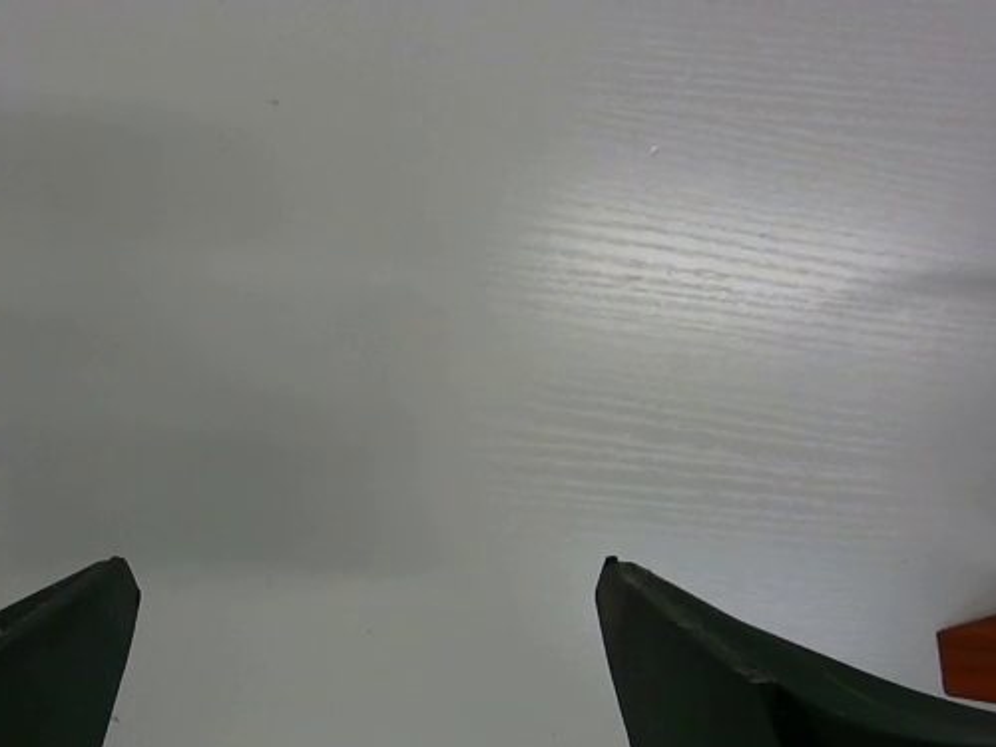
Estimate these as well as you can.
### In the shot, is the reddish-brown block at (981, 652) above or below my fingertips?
below

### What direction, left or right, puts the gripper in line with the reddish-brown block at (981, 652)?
right

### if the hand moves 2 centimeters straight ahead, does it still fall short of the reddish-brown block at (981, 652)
yep

